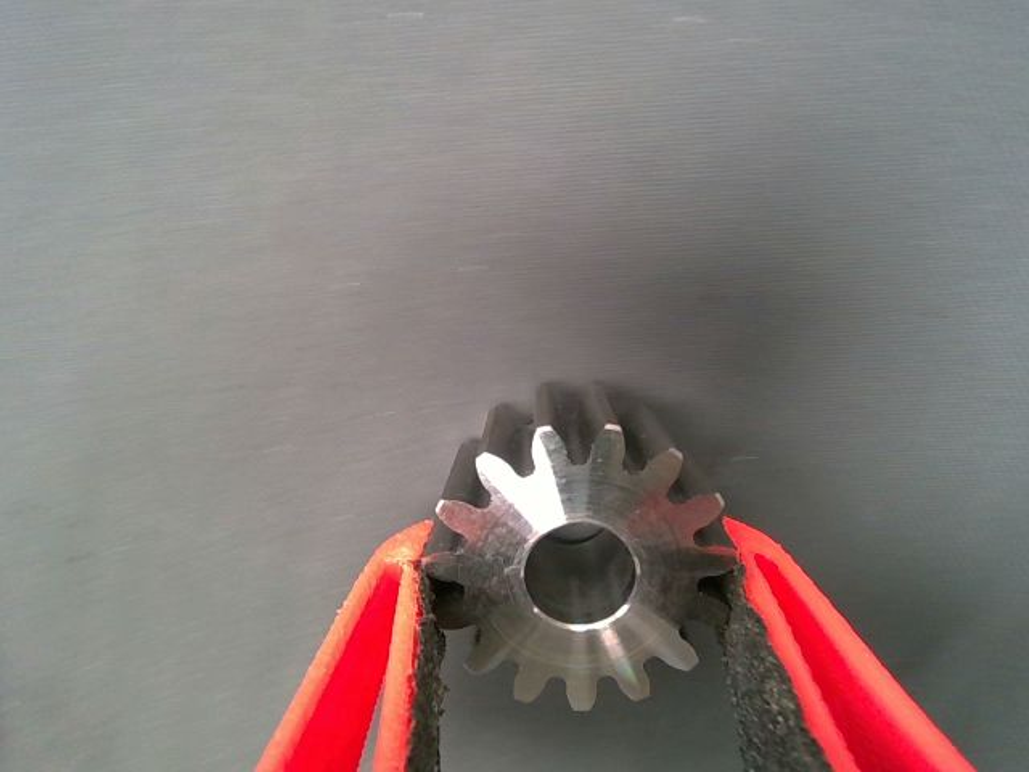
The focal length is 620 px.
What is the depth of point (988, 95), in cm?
9.2
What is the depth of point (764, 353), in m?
0.102
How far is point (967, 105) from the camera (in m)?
0.092
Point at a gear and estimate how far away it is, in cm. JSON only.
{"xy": [573, 563], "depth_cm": 9.0}
